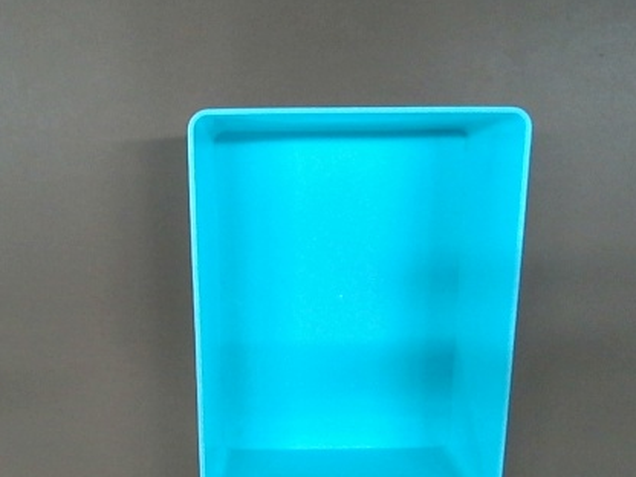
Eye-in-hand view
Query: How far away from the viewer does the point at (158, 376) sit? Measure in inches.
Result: 19.7 in.
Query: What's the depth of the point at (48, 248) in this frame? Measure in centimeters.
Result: Close to 47.5 cm.
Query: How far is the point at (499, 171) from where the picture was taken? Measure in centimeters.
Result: Maybe 43.6 cm.
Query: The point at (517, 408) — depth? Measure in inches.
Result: Around 21.1 in.
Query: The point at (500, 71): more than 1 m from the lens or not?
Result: No
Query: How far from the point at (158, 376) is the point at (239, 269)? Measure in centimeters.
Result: They're about 12.0 cm apart.
